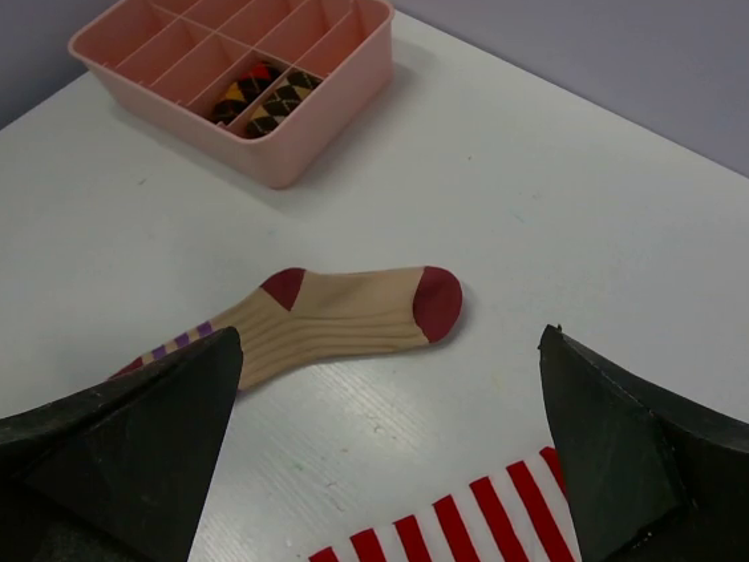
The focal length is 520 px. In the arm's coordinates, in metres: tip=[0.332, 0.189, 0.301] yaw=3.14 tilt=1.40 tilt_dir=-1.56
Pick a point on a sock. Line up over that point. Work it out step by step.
Sock: at (303, 316)
Going straight down, the gripper lands at: (436, 492)
Offset right in the image ≈ -0.115 m
Offset up in the image ≈ 0.147 m
Image right, in the arm's axes = (cos(yaw), sin(yaw)) = (cos(3.14), sin(3.14)) = (-1.000, 0.002)
Image up, in the arm's axes = (-sin(yaw), cos(yaw)) = (-0.002, -1.000)
Move = offset right × image right + offset up × image up = -0.115 × (-1.000, 0.002) + 0.147 × (-0.002, -1.000) = (0.115, -0.147) m
Goal = tip + move = (0.332, 0.189) + (0.115, -0.147) = (0.447, 0.042) m
Distance to move = √(0.115² + (-0.147)²) = 0.187 m
Lined up before moving (within 0.02 m)? 0.187 ≥ 0.02, so no
